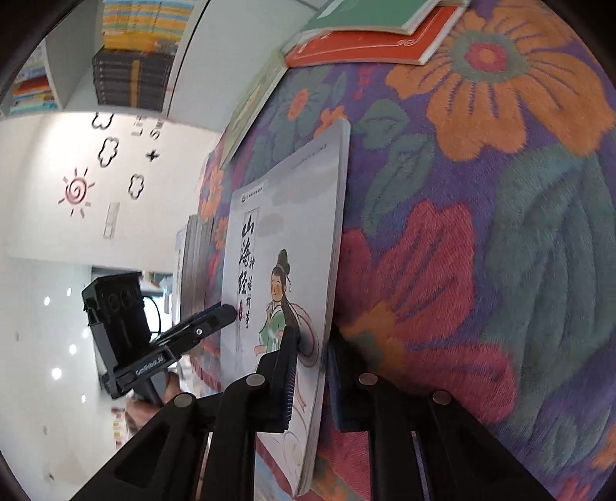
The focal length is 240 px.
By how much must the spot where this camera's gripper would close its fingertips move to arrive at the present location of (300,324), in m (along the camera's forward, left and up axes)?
(0.001, 0.006, 0.007)

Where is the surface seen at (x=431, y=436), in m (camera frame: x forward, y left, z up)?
(0.052, -0.036, -0.049)

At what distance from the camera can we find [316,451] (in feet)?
0.375

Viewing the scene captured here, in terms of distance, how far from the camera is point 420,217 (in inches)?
3.25

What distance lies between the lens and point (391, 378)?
0.087m

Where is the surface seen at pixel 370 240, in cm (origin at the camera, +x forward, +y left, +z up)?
(10.3, -2.7, 1.4)

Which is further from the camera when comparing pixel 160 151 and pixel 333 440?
pixel 160 151

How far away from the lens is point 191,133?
1.443m

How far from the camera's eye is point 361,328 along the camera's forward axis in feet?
0.336

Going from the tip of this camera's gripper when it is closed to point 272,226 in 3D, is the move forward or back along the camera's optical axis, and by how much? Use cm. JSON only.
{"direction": "forward", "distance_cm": 4.3}

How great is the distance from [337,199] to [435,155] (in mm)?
54

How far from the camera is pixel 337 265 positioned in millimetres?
117

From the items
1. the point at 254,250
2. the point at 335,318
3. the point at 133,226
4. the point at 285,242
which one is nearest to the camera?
the point at 335,318

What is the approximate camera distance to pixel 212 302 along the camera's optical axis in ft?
1.017

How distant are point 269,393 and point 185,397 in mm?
30

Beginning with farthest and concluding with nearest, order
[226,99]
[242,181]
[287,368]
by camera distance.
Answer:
1. [226,99]
2. [242,181]
3. [287,368]

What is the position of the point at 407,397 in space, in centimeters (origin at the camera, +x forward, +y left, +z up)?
(6.6, -3.3, -4.2)

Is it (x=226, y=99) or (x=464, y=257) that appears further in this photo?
(x=226, y=99)

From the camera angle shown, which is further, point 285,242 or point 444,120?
point 285,242

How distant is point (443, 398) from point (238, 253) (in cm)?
20.1

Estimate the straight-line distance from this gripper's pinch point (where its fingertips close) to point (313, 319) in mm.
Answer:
14

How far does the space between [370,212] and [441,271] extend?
0.044m

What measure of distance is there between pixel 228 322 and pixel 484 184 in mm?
212

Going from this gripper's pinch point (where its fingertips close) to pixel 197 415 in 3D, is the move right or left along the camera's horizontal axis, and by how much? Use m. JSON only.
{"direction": "left", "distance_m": 0.037}

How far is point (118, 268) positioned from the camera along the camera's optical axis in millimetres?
1232

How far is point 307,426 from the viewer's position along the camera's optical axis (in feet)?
0.370

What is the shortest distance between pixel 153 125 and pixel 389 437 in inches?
82.34
